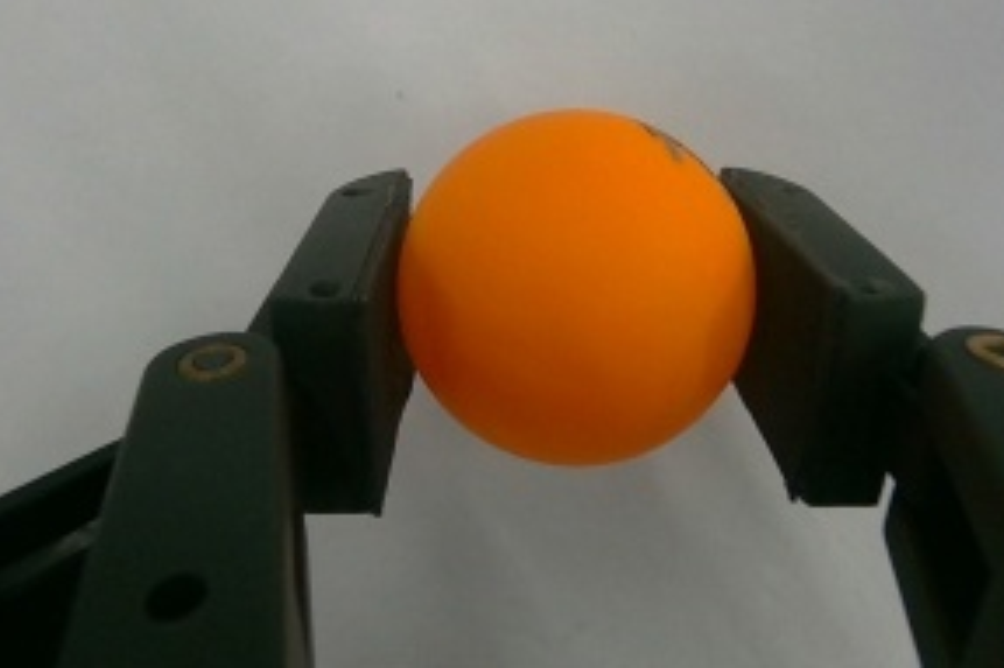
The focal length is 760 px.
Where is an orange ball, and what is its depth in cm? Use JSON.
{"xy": [578, 281], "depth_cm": 8.3}
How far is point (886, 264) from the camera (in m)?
0.080
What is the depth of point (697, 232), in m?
0.087
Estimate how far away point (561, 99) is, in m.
0.138
